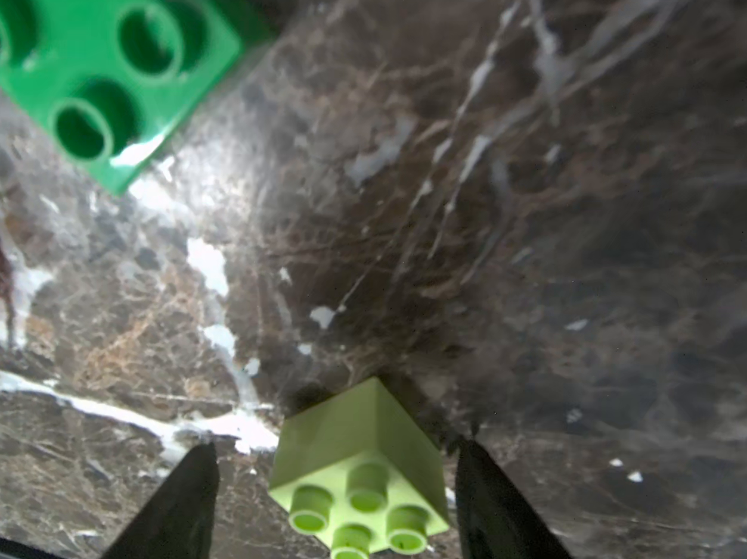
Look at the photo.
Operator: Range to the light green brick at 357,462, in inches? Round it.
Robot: The range from the camera to the light green brick at 357,462 is 3 in.
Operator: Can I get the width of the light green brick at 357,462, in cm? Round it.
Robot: The light green brick at 357,462 has a width of 4 cm.
